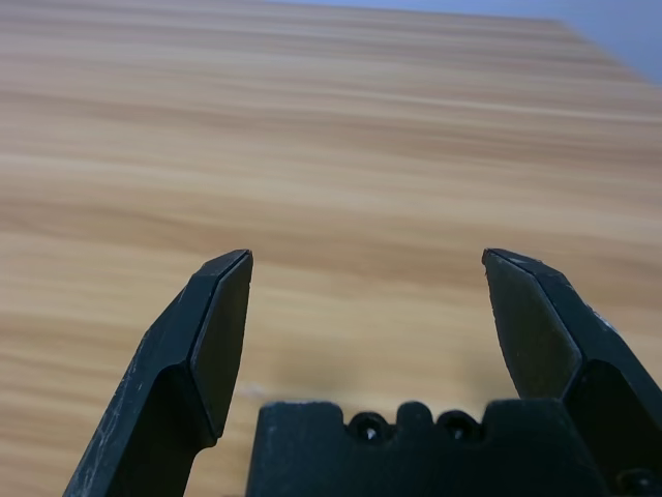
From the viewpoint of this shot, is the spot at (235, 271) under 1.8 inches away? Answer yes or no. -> No.
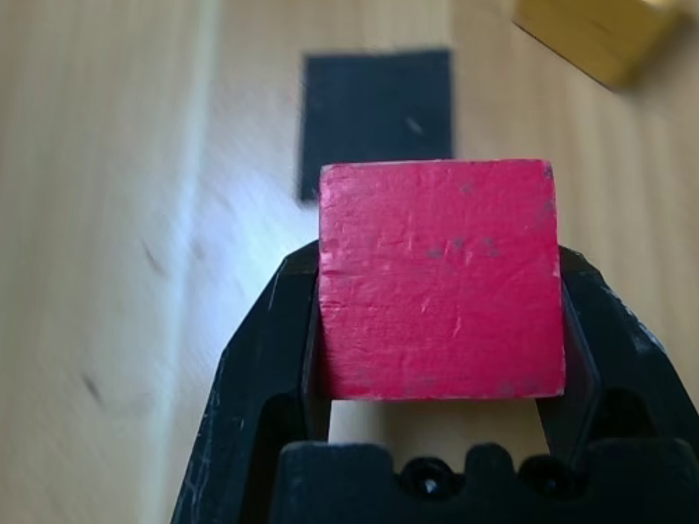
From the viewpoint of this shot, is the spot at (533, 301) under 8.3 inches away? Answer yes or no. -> Yes.
